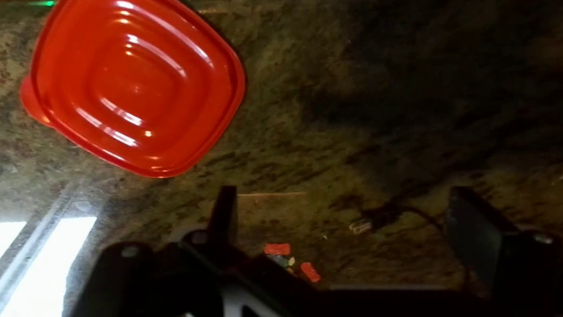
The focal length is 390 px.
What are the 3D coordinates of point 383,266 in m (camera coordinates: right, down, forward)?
(0.119, 0.127, 0.457)

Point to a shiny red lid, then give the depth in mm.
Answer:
[137, 82], 318 mm

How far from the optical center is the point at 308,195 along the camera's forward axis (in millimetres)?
397

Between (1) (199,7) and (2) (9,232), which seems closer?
(1) (199,7)

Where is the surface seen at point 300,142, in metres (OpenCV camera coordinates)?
(0.017, -0.015, 0.366)

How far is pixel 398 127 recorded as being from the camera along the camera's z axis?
365 mm

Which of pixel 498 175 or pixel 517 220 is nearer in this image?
pixel 498 175

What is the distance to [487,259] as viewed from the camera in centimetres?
13.4

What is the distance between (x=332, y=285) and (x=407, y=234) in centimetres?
10.9

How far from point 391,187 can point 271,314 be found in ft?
1.111

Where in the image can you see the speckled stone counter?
(306, 118)

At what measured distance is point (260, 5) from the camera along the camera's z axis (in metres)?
0.303

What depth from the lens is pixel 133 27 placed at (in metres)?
0.295

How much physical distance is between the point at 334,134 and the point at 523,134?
0.589 ft

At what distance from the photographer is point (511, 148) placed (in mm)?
385

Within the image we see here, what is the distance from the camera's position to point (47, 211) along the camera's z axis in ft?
1.272

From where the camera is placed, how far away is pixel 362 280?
0.466 meters

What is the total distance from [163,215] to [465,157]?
30.9 centimetres

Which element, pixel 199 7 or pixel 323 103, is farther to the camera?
pixel 323 103
